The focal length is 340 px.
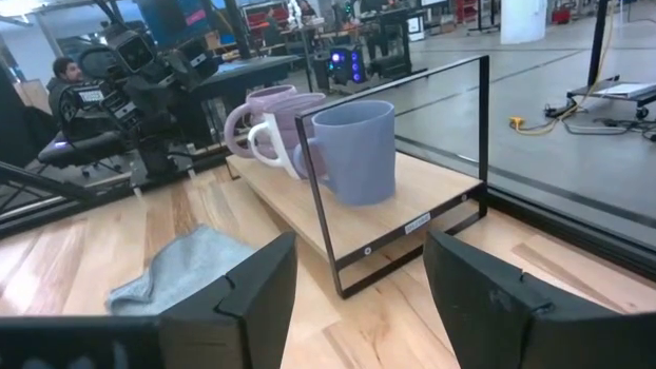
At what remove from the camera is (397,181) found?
426 millimetres

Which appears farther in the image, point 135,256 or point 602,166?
point 602,166

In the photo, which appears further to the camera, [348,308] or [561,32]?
[561,32]

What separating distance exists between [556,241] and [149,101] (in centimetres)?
57.9

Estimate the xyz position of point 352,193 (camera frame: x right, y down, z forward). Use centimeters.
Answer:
(2.7, 1.0, 37.9)

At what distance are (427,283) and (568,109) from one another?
338.7 cm

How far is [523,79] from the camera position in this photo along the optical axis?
399.0 centimetres

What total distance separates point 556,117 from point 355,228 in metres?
3.29

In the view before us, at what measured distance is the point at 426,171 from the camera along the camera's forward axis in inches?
17.09

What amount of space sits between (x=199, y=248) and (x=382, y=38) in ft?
15.79

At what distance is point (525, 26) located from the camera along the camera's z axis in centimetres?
505.6

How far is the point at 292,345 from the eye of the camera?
29.0 cm

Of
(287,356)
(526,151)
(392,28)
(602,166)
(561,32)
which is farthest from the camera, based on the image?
(561,32)

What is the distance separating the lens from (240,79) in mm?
1090

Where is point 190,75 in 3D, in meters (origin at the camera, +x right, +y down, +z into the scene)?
(-0.224, -0.178, 0.556)

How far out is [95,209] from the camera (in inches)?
26.03

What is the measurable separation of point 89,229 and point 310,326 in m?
0.48

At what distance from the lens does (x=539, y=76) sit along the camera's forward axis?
397.5 cm

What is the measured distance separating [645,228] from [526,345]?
6.739 ft

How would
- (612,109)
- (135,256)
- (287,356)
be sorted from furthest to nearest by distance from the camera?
(612,109) → (135,256) → (287,356)

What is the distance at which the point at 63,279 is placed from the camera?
45.1cm

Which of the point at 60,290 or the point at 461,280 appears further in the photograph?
the point at 60,290

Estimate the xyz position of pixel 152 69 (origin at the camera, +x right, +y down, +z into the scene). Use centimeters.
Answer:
(-28.4, -18.7, 55.0)
